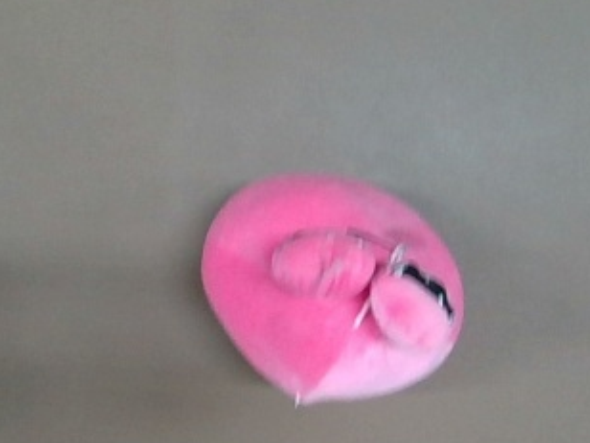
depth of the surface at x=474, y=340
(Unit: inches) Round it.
23
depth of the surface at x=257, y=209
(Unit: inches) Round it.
20
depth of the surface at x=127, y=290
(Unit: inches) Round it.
23
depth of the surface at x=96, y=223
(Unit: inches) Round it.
23
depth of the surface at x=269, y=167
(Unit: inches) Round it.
23
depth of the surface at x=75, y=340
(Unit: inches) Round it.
23
